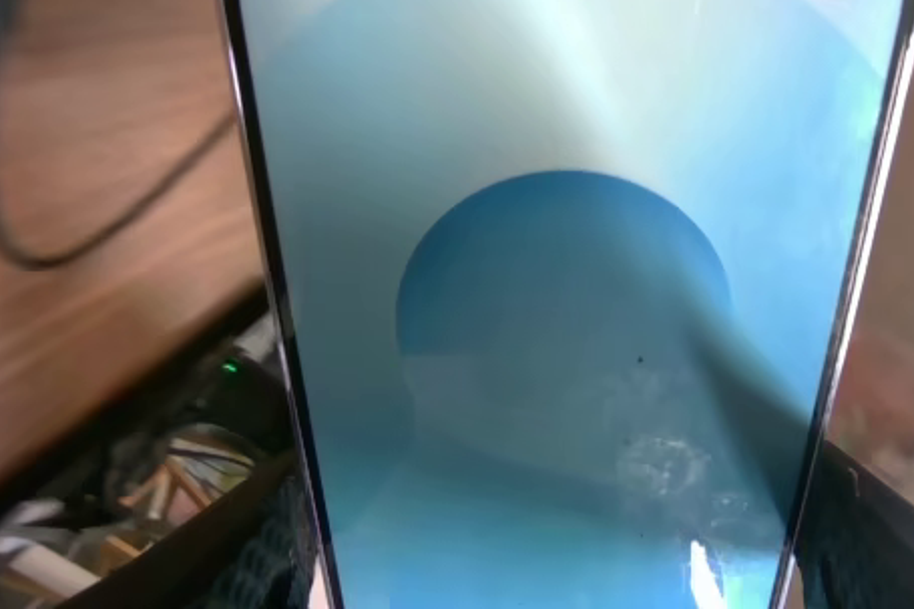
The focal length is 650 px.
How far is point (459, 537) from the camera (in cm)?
9.2
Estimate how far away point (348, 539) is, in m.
0.09
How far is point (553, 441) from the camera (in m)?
0.09
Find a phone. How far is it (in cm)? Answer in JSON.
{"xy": [571, 95], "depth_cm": 6.9}
